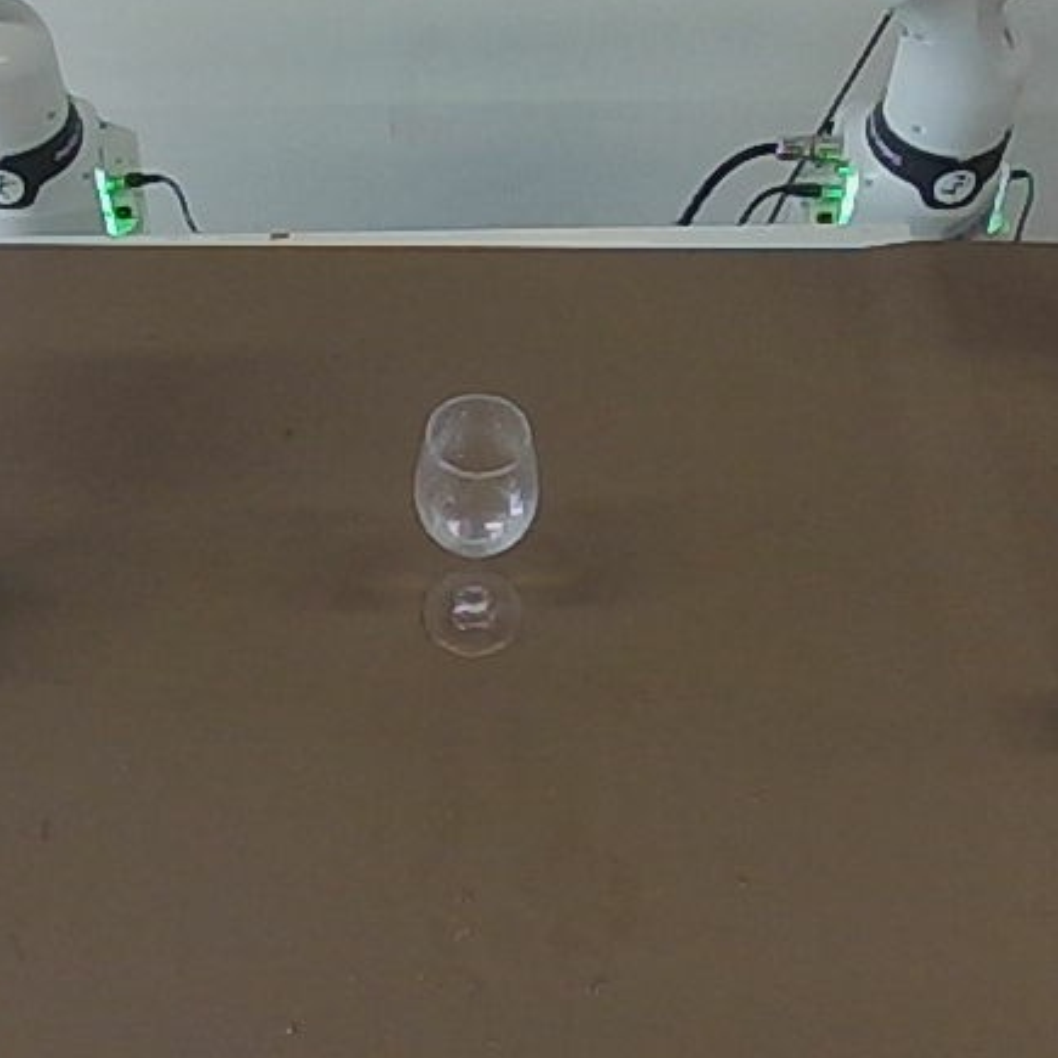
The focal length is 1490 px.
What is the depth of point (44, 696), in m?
0.99
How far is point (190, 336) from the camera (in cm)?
118.4
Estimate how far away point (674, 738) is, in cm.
98.5
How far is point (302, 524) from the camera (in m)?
1.08
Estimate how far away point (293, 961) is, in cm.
89.1
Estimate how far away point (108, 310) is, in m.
1.20
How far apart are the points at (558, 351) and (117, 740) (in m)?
0.46
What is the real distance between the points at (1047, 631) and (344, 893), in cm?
51.4
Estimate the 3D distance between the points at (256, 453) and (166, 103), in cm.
91.7
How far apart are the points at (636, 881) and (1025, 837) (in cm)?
25.0
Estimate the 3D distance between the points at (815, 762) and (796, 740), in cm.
2.1
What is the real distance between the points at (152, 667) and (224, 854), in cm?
14.9
